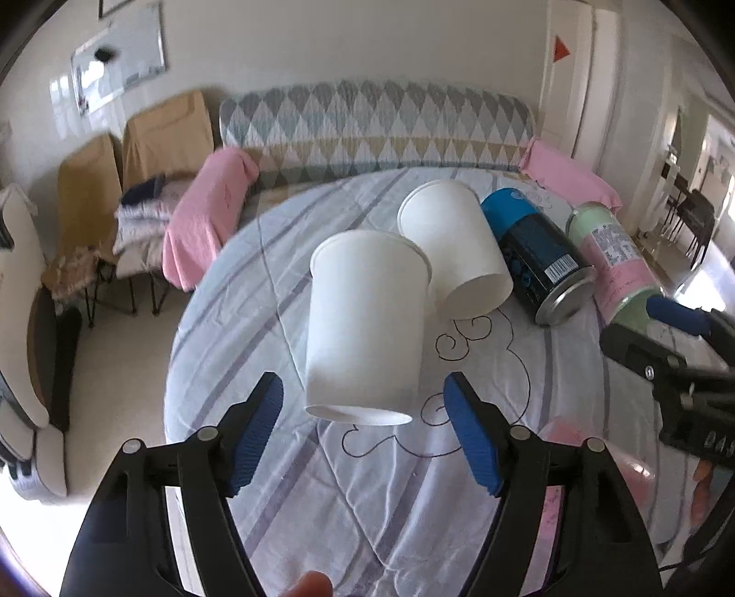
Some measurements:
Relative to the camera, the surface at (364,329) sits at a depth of 0.120 metres.
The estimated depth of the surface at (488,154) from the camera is 1.173 metres.
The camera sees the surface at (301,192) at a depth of 1.051 metres.
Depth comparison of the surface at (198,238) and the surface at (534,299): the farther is the surface at (198,238).
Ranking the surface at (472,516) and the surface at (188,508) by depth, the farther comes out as the surface at (472,516).
